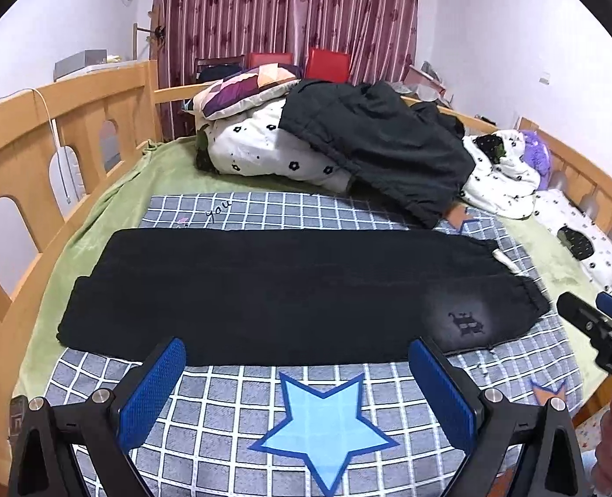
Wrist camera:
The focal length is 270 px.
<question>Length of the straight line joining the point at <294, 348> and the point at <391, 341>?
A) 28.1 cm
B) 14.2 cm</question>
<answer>B</answer>
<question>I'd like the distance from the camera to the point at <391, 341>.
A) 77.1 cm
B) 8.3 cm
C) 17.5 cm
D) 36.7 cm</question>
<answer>D</answer>
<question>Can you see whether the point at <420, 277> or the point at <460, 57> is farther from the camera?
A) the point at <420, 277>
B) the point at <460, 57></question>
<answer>B</answer>
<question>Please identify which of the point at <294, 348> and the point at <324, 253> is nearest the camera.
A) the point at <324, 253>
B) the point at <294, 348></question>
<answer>B</answer>
